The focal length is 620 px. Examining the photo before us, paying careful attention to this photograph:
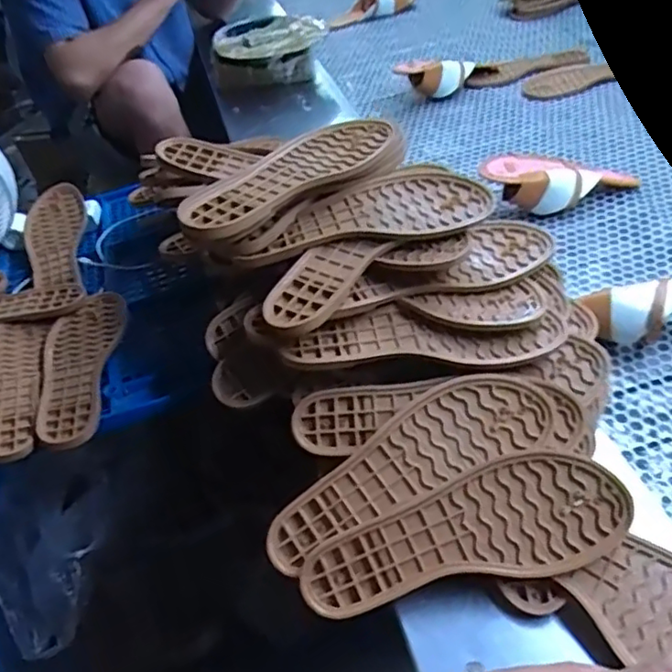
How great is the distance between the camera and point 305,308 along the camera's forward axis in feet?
1.723

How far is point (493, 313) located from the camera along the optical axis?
548 mm

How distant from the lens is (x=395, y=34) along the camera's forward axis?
1296 mm

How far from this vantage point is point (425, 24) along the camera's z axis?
130.4 cm

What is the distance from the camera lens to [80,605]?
33.89 inches

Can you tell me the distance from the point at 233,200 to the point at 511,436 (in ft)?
1.008

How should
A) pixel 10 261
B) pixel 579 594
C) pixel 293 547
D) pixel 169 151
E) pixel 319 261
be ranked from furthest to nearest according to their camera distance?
pixel 10 261
pixel 169 151
pixel 319 261
pixel 293 547
pixel 579 594

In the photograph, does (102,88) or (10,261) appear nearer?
(10,261)

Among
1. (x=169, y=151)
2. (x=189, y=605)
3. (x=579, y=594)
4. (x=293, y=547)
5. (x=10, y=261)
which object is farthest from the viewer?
(x=189, y=605)

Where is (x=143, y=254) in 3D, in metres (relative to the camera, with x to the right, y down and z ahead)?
(-0.257, -0.108, 0.824)

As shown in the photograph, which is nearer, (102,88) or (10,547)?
(10,547)

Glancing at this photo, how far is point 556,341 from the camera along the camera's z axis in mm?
524

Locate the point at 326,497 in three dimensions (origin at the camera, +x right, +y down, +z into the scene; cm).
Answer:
(-0.8, 13.2, 50.7)

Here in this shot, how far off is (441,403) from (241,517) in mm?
637

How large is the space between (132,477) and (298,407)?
550 millimetres

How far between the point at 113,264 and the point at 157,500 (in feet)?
1.254

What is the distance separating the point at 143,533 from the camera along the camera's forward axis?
98.0 cm

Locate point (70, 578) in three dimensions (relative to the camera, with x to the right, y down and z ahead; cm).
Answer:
(-37.3, 34.0, 86.7)

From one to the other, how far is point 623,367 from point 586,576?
260 mm

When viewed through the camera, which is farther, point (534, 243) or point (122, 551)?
point (122, 551)

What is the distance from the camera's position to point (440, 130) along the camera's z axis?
101.9 cm

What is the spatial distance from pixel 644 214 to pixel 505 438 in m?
0.464

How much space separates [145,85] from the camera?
42.05 inches
